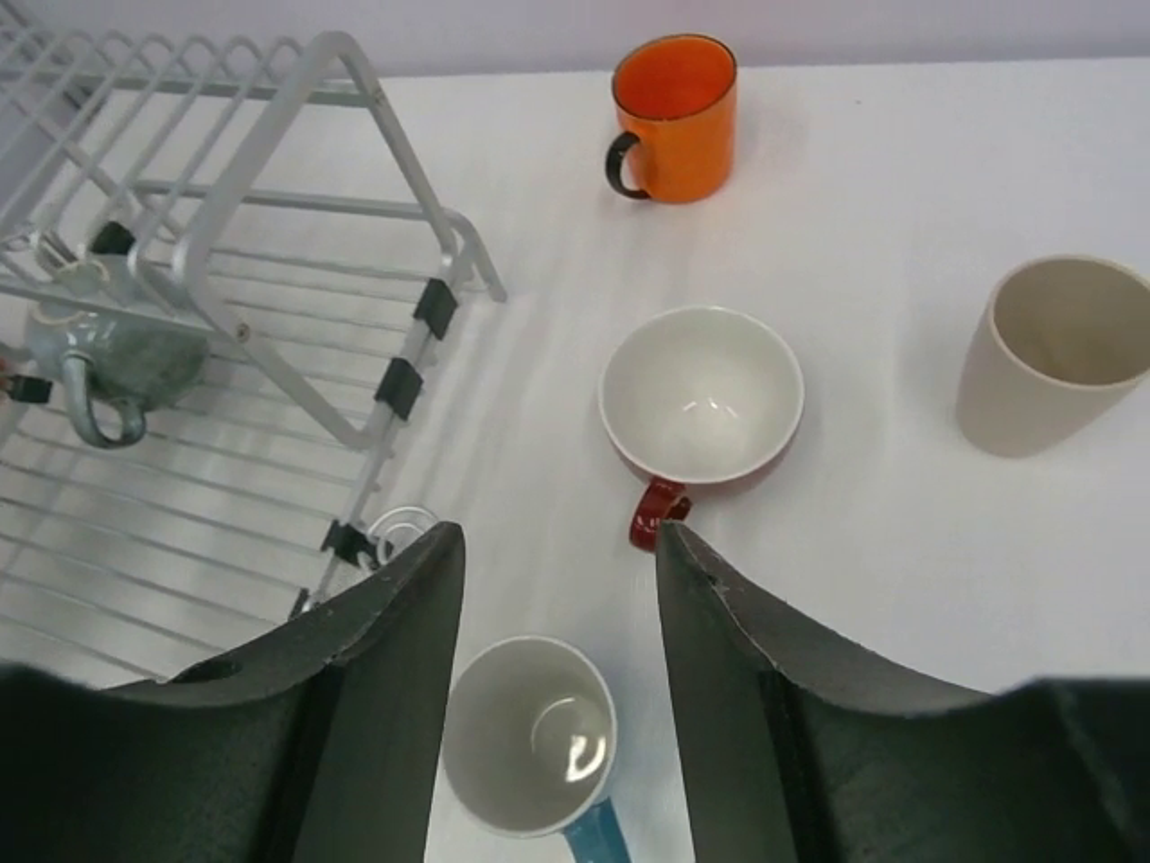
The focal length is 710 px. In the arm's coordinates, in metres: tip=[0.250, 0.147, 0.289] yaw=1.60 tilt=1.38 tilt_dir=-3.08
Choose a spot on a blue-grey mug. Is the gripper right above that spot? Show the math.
Blue-grey mug: at (532, 727)
Going straight down, the gripper lands at: (661, 712)
Error right in the image ≈ -0.067 m
Error up in the image ≈ -0.008 m
Image right, in the arm's axes = (cos(yaw), sin(yaw)) = (cos(1.60), sin(1.60)) = (-0.029, 1.000)
Image up, in the arm's axes = (-sin(yaw), cos(yaw)) = (-1.000, -0.029)
Move = error right · image right + error up · image up = -0.067 · (-0.029, 1.000) + (-0.008) · (-1.000, -0.029) = (0.010, -0.067) m
New position = tip + move = (0.250, 0.147) + (0.010, -0.067) = (0.260, 0.080) m
Distance to move = √(0.010² + (-0.067)²) = 0.068 m
Lined up (within 0.02 m)? 0.068 ≥ 0.02, so no
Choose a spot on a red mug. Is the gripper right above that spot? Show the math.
Red mug: at (701, 391)
Going straight down, the gripper lands at: (661, 712)
Error right in the image ≈ 0.039 m
Error up in the image ≈ 0.185 m
Image right, in the arm's axes = (cos(yaw), sin(yaw)) = (cos(1.60), sin(1.60)) = (-0.029, 1.000)
Image up, in the arm's axes = (-sin(yaw), cos(yaw)) = (-1.000, -0.029)
Move = error right · image right + error up · image up = 0.039 · (-0.029, 1.000) + 0.185 · (-1.000, -0.029) = (-0.186, 0.034) m
New position = tip + move = (0.250, 0.147) + (-0.186, 0.034) = (0.064, 0.181) m
Distance to move = √((-0.186)² + 0.034²) = 0.189 m
Lined up (within 0.02 m)? 0.189 ≥ 0.02, so no
